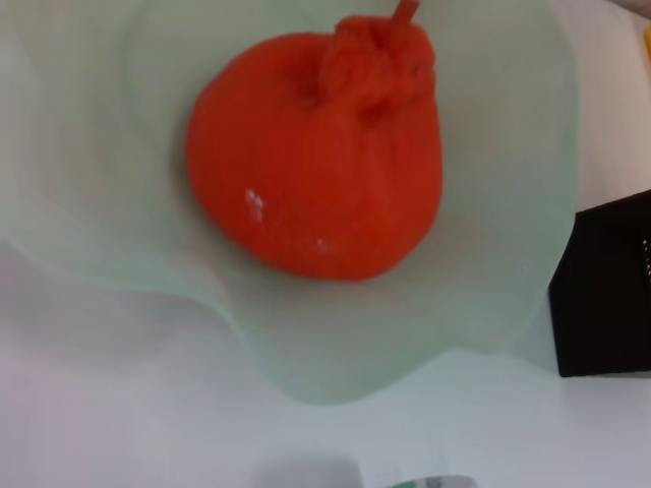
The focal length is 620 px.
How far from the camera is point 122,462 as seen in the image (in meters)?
0.175

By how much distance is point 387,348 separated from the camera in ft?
0.582

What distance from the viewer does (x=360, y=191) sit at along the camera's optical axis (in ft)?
0.560

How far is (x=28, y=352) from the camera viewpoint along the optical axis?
16.9 cm

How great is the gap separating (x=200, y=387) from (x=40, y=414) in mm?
45

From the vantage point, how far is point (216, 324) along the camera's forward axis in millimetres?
200

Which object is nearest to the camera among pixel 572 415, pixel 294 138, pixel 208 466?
pixel 294 138

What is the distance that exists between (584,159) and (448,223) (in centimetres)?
13.8

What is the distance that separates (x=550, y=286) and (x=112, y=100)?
0.670 ft

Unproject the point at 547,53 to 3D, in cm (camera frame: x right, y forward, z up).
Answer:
(8.8, 24.1, 7.5)

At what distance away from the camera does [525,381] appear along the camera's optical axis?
26.8 cm

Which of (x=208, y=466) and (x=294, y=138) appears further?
(x=208, y=466)

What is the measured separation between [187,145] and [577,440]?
0.211 metres

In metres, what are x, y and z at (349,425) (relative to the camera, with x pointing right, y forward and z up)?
(0.011, 0.216, -0.062)

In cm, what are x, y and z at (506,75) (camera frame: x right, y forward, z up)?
(7.4, 24.6, 6.7)

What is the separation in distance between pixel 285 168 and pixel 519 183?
0.353 feet

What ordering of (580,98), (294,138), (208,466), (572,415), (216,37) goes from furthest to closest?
(580,98) > (572,415) > (216,37) > (208,466) > (294,138)

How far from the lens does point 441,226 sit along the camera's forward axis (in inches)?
9.29

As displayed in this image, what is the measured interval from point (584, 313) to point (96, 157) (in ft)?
0.678

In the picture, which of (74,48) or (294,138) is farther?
(74,48)

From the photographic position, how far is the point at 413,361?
0.568ft

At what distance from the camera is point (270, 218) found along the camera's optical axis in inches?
6.77

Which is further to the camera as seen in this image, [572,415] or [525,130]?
[572,415]
